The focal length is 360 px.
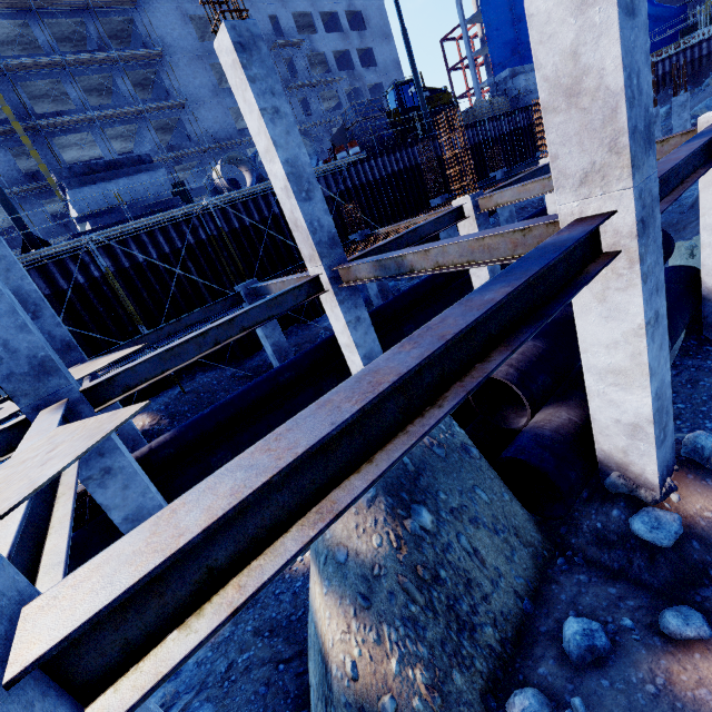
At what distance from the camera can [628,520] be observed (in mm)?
4117

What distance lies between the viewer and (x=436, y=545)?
3.68 metres

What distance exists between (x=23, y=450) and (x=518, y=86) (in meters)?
36.0

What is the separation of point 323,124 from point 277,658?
50206 millimetres

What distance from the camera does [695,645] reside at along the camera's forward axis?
126 inches

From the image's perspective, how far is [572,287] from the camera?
2.84m

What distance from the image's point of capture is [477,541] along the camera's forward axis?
4020mm

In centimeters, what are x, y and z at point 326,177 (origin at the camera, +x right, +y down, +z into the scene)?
(-145, -877, 1748)

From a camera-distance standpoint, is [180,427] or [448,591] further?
[180,427]

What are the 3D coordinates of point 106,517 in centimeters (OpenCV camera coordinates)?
(-496, 321, 707)

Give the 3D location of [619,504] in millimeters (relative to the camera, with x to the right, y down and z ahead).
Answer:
(3155, 1781, 4270)

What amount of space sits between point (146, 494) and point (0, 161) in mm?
36932

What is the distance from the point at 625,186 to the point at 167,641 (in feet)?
13.6

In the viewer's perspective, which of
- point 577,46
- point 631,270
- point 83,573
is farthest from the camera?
point 631,270

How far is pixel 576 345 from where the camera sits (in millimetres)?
5566

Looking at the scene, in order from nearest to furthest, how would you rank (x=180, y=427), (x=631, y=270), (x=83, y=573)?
1. (x=83, y=573)
2. (x=631, y=270)
3. (x=180, y=427)

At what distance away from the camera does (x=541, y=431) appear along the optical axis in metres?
4.72

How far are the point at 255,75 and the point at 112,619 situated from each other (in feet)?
24.1

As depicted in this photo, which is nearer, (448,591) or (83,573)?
(83,573)

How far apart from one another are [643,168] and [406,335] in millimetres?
8267

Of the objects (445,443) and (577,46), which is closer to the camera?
(577,46)

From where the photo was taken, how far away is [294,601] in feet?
18.4

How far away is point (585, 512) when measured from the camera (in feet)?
14.9
